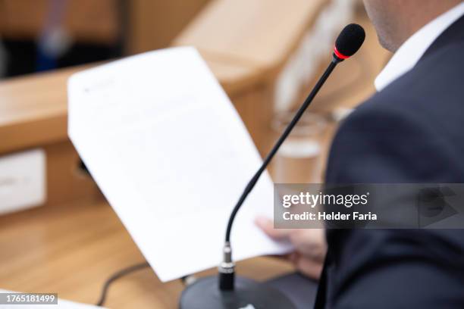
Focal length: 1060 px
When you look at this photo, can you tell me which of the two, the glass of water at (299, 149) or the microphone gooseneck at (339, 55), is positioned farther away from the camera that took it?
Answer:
My answer is the glass of water.
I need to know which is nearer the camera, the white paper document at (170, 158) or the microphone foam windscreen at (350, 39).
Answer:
I'd say the microphone foam windscreen.
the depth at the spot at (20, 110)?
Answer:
It's 160.3 cm away.
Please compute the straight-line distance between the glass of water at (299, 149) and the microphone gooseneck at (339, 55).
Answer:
Around 59.2 cm, point to point.
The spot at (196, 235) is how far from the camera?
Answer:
It's 137.5 cm away.
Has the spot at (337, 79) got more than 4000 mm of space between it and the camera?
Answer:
No.
